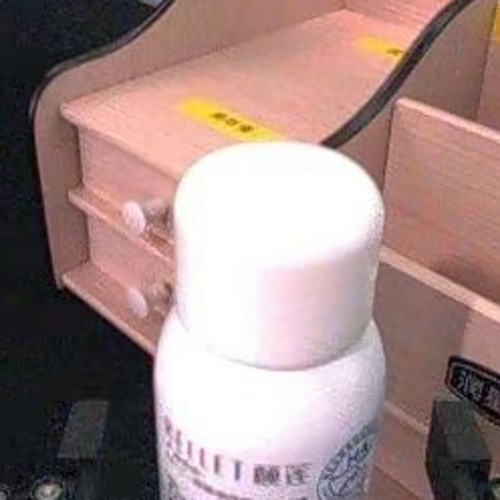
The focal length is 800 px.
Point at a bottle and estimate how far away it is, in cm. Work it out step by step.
Location: (269, 378)
Edges: (154, 371), (384, 371)
Span in pixels = 384 - 154 = 230 px
Real span ≈ 4.2 cm
Distance = focal length * real span / span in pixels = 800 * 4.2 / 230 = 14.6 cm
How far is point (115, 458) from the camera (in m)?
0.264
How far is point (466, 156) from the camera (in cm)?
24.7
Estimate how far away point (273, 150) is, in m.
0.141
